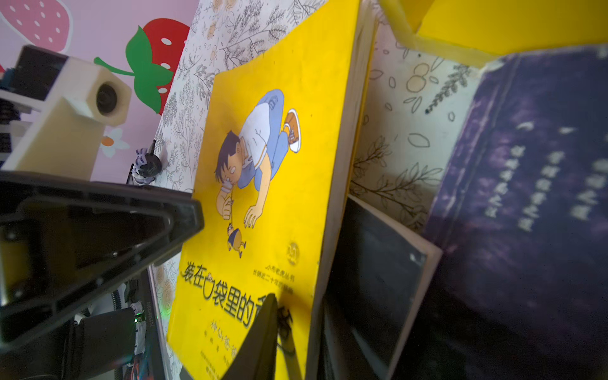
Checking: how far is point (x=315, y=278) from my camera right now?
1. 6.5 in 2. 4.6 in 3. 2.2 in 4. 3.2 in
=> 4.
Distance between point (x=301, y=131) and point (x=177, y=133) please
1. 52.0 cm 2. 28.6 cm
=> 2.
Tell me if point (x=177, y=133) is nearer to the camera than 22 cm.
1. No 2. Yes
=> 1.
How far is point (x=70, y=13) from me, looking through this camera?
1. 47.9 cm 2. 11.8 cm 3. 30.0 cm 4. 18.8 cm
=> 3.
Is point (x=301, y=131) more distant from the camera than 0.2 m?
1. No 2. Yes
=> 1.
